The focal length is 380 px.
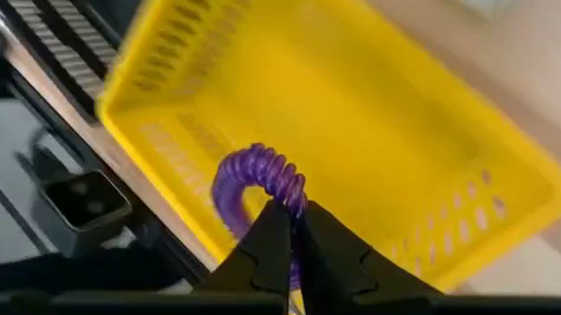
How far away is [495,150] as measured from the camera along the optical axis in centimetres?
15.6

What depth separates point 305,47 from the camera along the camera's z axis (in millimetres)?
188

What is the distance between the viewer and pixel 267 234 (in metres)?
0.08

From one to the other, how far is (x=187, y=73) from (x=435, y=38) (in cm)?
11.9

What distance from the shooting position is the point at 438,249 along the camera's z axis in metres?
0.14

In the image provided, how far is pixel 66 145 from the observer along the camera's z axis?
282 millimetres

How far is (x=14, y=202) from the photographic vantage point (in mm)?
1868

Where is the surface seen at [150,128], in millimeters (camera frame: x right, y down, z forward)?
(-65, -15, 188)

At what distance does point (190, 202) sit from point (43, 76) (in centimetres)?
19.5

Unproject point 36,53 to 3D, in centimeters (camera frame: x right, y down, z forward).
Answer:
(-13.3, -5.7, 19.8)

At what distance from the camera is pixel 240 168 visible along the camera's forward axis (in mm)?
110

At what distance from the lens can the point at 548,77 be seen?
0.15 m

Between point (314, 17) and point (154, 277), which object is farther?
point (154, 277)

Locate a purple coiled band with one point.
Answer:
(254, 176)

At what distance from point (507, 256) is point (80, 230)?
218 millimetres

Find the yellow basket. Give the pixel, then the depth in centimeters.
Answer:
[373, 113], 18.0 centimeters

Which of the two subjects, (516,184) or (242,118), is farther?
(242,118)

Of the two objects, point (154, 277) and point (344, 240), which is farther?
point (154, 277)

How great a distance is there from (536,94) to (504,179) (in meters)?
0.04

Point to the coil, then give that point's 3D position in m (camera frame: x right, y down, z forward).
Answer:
(279, 198), at (0.000, 0.011, 0.103)
